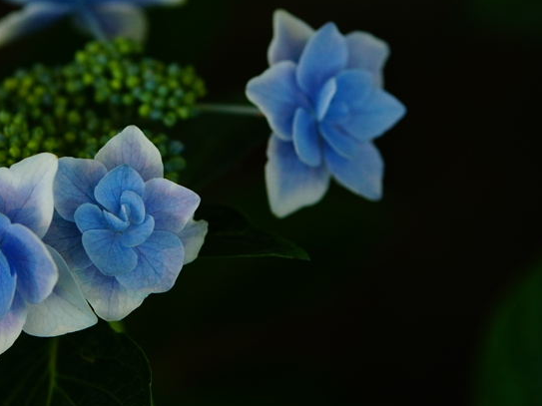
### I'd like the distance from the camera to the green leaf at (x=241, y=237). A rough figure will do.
About 21 cm.

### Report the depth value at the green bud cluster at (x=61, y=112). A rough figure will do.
About 24 cm.

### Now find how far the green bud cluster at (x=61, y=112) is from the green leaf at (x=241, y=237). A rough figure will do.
About 5 cm.

